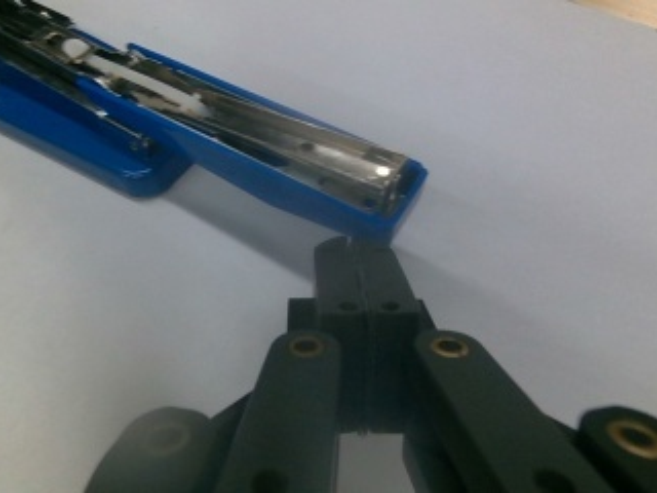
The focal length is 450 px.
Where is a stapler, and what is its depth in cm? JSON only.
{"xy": [132, 118], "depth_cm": 14.3}
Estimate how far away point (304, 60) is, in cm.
20.0
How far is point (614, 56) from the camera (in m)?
0.20
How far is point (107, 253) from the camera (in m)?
0.15
